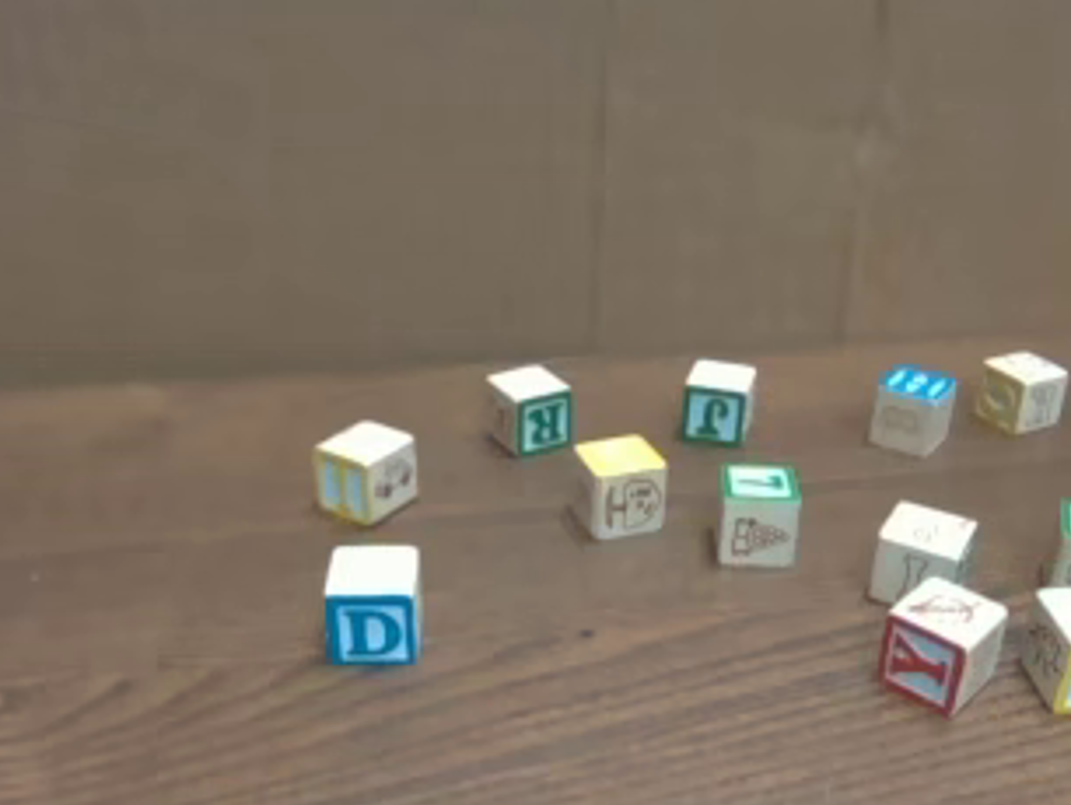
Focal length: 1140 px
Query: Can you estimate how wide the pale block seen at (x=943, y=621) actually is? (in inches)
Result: Approximately 1.4 inches
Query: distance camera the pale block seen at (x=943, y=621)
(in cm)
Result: Approximately 37.1 centimeters
